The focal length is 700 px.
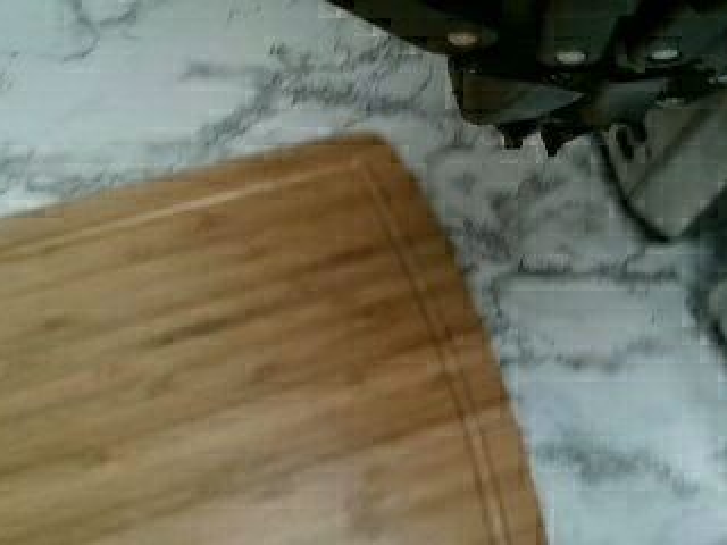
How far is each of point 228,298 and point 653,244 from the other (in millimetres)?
229

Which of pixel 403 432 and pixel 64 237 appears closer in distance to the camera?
pixel 403 432

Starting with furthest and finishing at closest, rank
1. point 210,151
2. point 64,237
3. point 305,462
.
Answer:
1. point 210,151
2. point 64,237
3. point 305,462

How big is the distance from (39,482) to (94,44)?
24.8 centimetres

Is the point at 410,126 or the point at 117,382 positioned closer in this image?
the point at 117,382

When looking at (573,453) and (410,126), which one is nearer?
(573,453)

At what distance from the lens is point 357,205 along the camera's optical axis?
14.38 inches

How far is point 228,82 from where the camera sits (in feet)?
1.35

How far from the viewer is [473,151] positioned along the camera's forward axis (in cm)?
39.7

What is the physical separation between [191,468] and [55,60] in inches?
9.94

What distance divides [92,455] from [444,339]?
16.9cm

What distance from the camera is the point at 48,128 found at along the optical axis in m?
0.40

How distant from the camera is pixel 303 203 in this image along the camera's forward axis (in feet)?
1.20

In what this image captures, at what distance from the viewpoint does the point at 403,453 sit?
0.32m

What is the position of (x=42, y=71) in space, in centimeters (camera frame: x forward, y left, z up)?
(41.6, 18.4, 11.5)

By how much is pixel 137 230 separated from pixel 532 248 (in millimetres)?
206

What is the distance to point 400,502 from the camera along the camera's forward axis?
316 mm

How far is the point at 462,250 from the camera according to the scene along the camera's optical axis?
37.7 cm

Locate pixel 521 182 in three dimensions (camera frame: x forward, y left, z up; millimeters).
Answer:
(391, -89, 51)

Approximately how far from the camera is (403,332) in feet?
1.12

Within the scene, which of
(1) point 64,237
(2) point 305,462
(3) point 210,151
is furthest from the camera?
(3) point 210,151

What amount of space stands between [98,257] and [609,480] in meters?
0.27

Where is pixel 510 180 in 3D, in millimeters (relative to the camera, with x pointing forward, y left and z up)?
(391, -83, 52)
